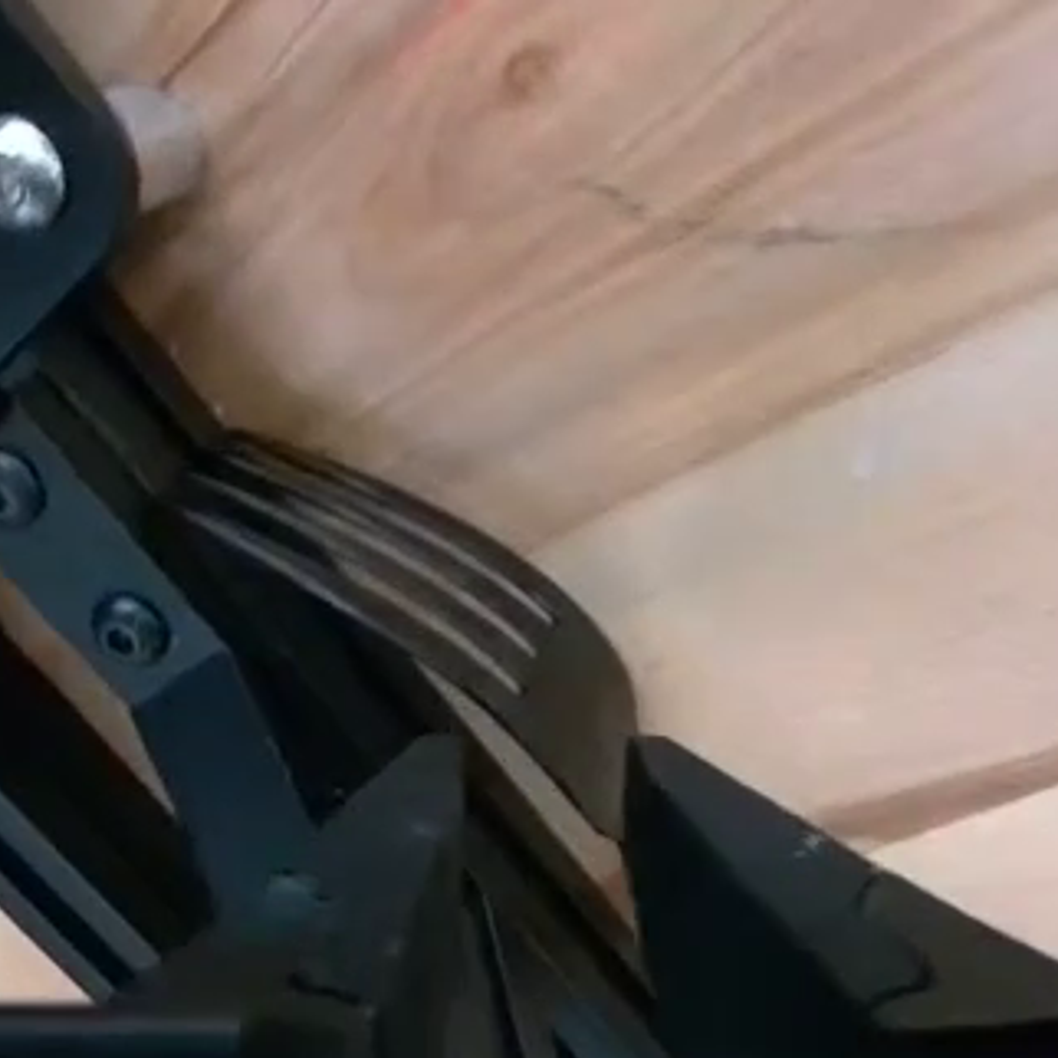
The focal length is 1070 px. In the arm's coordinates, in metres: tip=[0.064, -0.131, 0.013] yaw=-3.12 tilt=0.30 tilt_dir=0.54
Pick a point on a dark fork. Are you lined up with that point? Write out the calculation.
Dark fork: pixel (399, 609)
Where the gripper would land: (581, 698)
Gap right in the picture ≈ -0.020 m
Gap up in the picture ≈ 0.011 m
Picture right, in the arm's axes = (cos(yaw), sin(yaw)) = (cos(-3.12), sin(-3.12)) = (-1.000, -0.022)
Picture up, in the arm's axes = (-sin(yaw), cos(yaw)) = (0.022, -1.000)
Move = gap right · picture right + gap up · picture up = -0.020 · (-1.000, -0.022) + 0.011 · (0.022, -1.000) = (0.020, -0.011) m
Target = tip + move = (0.064, -0.131) + (0.020, -0.011) = (0.084, -0.142) m
Distance to move = √(0.020² + (-0.011)²) = 0.023 m
Lined up (within 0.02 m)? 0.023 ≥ 0.02, so no
